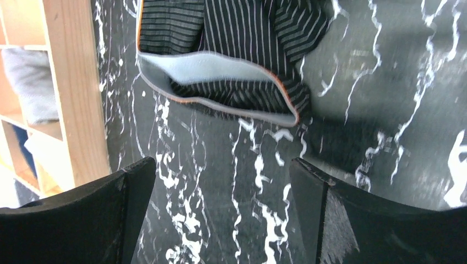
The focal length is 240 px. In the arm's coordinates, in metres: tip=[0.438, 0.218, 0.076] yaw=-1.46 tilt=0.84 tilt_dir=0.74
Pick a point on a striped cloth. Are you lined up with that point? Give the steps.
Striped cloth: pixel (265, 32)
Going straight down, the gripper lands at: (263, 141)
Gap right in the picture ≈ 0.008 m
Gap up in the picture ≈ 0.082 m
Picture right, in the arm's axes = (cos(yaw), sin(yaw)) = (cos(-1.46), sin(-1.46)) = (0.111, -0.994)
Picture up, in the arm's axes = (-sin(yaw), cos(yaw)) = (0.994, 0.111)
Move = gap right * picture right + gap up * picture up = 0.008 * (0.111, -0.994) + 0.082 * (0.994, 0.111) = (0.082, 0.001) m
Target = tip + move = (0.438, 0.218) + (0.082, 0.001) = (0.520, 0.219) m
Distance to move = sqrt(0.082^2 + 0.001^2) = 0.082 m
Lined up (within 0.02 m)? 0.082 >= 0.02, so no
